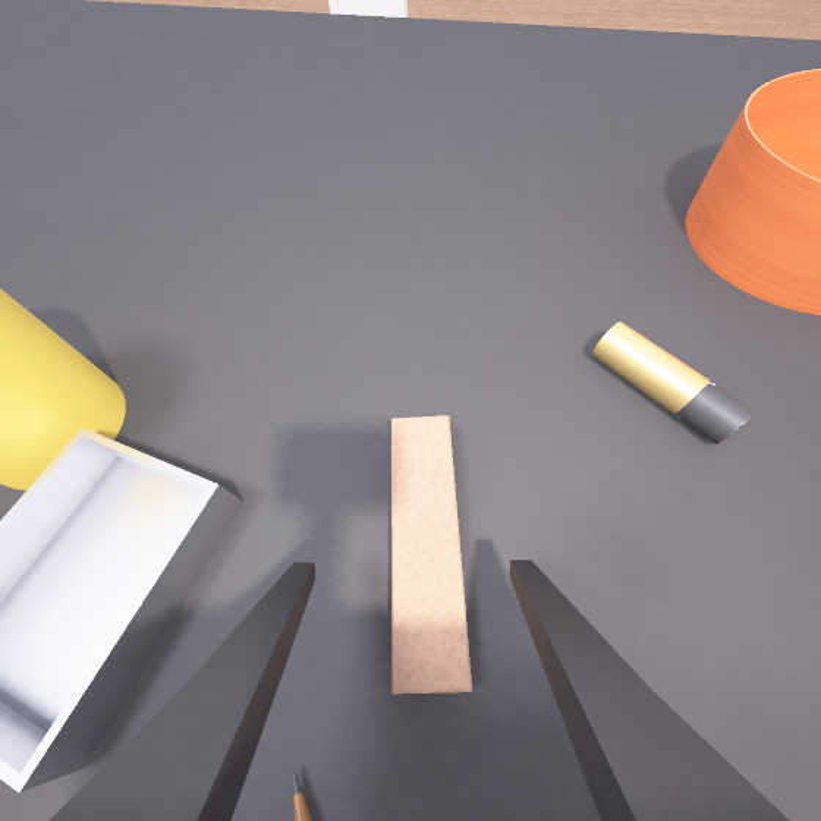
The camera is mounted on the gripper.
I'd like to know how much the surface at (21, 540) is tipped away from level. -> 90°
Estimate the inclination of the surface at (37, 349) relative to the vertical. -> 1°
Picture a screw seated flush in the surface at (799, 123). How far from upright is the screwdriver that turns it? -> 88°
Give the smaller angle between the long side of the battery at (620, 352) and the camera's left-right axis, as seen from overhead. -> 51°
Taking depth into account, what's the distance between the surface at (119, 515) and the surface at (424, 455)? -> 5.7 in
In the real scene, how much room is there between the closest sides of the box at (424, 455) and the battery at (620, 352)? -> 3.4 in
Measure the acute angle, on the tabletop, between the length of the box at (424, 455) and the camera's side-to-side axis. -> 88°
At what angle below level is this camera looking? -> 60°
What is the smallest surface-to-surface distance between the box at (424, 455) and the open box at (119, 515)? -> 2.8 in
